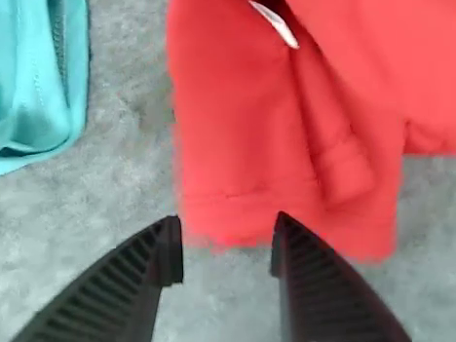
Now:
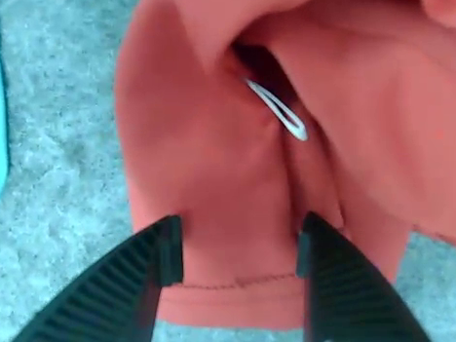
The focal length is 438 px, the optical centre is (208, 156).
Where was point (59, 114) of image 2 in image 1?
[128, 79]
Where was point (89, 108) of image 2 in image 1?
[150, 73]
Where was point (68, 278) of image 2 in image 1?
[124, 219]
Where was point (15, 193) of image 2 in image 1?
[88, 145]
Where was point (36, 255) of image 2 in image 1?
[100, 199]
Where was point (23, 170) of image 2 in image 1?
[96, 125]
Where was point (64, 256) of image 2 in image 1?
[123, 199]
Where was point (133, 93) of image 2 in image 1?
[187, 30]
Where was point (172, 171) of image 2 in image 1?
[213, 97]
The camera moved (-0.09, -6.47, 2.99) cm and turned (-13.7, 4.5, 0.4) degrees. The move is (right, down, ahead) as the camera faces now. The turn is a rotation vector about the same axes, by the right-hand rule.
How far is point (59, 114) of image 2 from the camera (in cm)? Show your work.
Match in image 1: (128, 79)
Lens distortion: small
With the camera's turn undone = (128, 79) rotated by (13.7, -4.5, -0.4) degrees = (83, -38)
Parallax in y = -38 - 114 = -152 px
Pixels from centre = -38 - 156 = -194 px
Depth = (focal length * move down - pixels from centre * move ahead) / parallax = (438 * (-6.47) - (-194) * 2.99) / (-152) = (-2833.86 - (-580.06)) / (-152) = -2253.8 / (-152) = 14.8 cm
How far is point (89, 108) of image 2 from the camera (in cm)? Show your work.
Match in image 1: (150, 73)
Lens distortion: small
With the camera's turn undone = (150, 73) rotated by (13.7, -4.5, -0.4) degrees = (107, -45)
Parallax in y = -45 - 108 = -153 px
Pixels from centre = -45 - 156 = -201 px
Depth = (focal length * move down - pixels from centre * move ahead) / parallax = (438 * (-6.47) - (-201) * 2.99) / (-153) = (-2833.86 - (-600.99)) / (-153) = -2232.87 / (-153) = 14.6 cm
